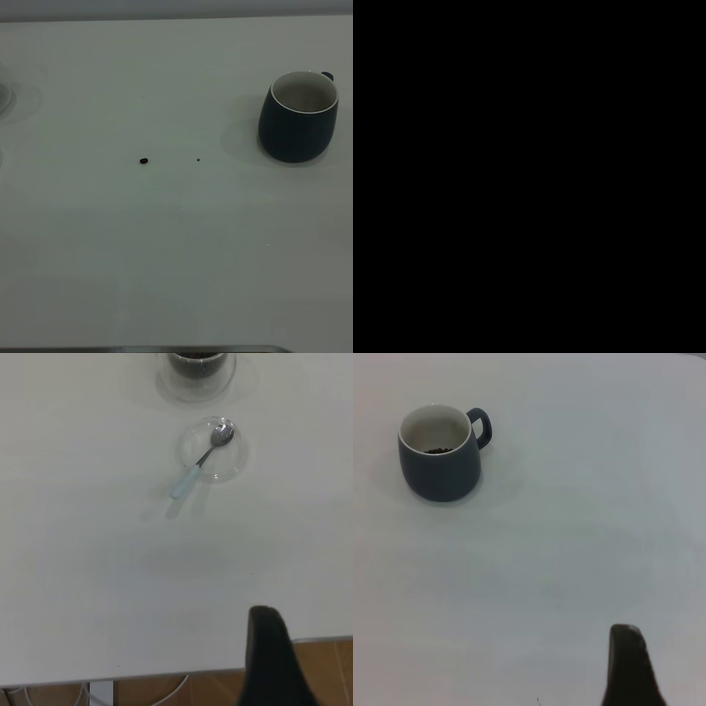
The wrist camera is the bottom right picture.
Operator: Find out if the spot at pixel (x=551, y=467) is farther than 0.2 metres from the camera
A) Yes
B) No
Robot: A) Yes
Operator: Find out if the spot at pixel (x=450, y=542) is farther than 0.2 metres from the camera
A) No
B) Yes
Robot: B) Yes
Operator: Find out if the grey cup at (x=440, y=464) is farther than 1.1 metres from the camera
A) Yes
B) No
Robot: B) No
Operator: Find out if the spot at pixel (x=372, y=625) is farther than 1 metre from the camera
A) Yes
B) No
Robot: B) No
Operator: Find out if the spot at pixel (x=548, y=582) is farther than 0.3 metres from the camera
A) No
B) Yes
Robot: B) Yes
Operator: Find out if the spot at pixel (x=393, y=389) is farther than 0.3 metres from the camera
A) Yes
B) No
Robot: A) Yes
